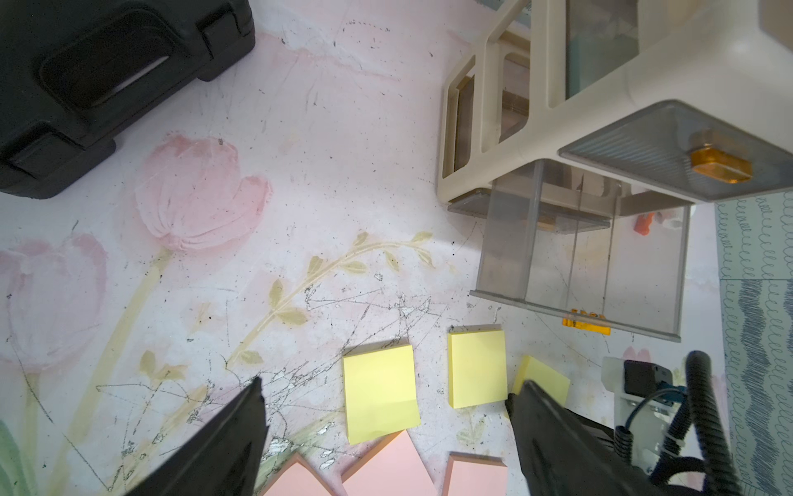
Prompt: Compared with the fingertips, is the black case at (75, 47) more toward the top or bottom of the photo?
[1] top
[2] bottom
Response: 1

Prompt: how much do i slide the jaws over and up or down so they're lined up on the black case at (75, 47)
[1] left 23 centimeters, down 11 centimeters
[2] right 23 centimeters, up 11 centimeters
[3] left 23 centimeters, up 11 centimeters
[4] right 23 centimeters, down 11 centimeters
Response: 3

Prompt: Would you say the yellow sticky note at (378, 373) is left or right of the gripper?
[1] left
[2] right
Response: 1

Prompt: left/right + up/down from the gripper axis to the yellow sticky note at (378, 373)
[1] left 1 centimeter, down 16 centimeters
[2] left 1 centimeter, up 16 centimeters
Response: 1

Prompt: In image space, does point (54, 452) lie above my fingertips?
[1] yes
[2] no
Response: 2

